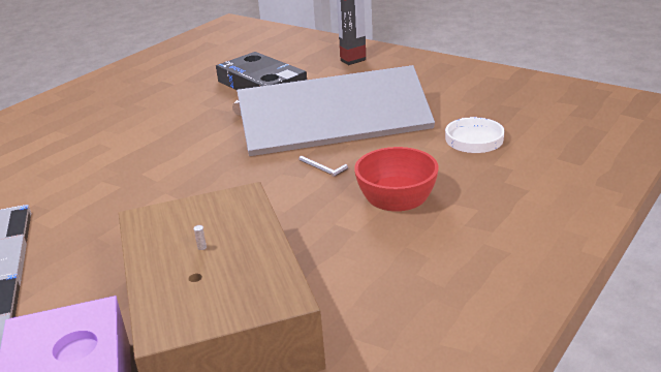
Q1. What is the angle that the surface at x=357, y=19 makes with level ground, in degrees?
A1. ~90 degrees

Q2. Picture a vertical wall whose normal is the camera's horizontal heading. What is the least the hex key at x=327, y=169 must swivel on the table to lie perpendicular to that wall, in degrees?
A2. ~43 degrees

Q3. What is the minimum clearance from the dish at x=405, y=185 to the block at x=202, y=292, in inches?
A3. ~3.0 in

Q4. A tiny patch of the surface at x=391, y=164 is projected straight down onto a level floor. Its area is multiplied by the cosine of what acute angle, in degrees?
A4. ~71 degrees

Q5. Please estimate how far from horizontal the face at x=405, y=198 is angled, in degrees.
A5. ~73 degrees

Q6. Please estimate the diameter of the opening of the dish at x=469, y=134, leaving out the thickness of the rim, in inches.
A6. ~1.9 in

